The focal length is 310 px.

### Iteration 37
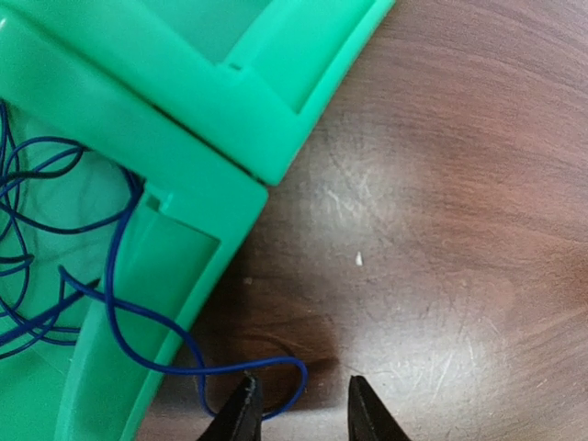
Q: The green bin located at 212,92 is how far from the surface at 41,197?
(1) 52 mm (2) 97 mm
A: (2) 97 mm

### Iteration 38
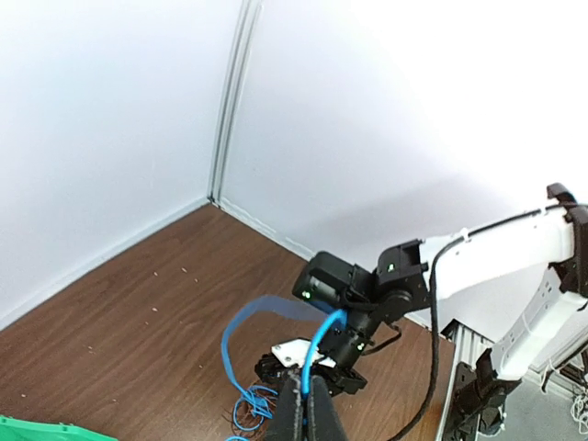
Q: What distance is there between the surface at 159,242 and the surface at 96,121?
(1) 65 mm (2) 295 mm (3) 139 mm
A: (2) 295 mm
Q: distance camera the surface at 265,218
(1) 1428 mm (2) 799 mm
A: (2) 799 mm
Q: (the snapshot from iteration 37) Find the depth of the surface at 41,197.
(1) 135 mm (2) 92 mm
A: (2) 92 mm
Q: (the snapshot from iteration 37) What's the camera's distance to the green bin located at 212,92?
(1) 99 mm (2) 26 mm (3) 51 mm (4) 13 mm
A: (3) 51 mm

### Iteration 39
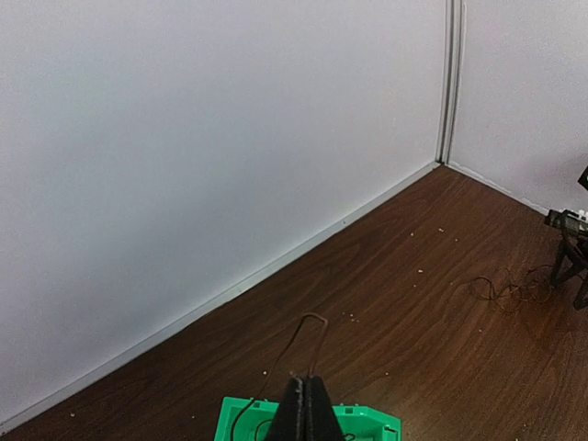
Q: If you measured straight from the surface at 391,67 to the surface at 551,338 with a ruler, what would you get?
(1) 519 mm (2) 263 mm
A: (1) 519 mm
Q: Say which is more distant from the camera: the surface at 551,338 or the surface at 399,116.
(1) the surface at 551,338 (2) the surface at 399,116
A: (2) the surface at 399,116
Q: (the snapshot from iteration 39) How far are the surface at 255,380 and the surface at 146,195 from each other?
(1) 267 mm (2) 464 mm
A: (1) 267 mm
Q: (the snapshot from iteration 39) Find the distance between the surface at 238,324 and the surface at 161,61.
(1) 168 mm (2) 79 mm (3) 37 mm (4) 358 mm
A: (4) 358 mm
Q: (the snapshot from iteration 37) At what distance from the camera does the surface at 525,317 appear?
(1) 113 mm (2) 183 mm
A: (1) 113 mm
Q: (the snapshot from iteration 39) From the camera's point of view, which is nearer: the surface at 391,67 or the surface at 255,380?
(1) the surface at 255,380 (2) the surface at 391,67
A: (1) the surface at 255,380
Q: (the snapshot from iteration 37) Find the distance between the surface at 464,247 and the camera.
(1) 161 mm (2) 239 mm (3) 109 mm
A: (3) 109 mm
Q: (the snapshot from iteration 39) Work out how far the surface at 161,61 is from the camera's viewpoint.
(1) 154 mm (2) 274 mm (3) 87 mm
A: (2) 274 mm
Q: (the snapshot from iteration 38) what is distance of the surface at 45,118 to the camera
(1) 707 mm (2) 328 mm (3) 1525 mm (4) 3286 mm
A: (2) 328 mm
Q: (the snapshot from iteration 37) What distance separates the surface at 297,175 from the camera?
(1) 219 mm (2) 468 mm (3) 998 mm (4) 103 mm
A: (4) 103 mm
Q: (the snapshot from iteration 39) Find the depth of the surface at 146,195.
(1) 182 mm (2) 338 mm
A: (2) 338 mm
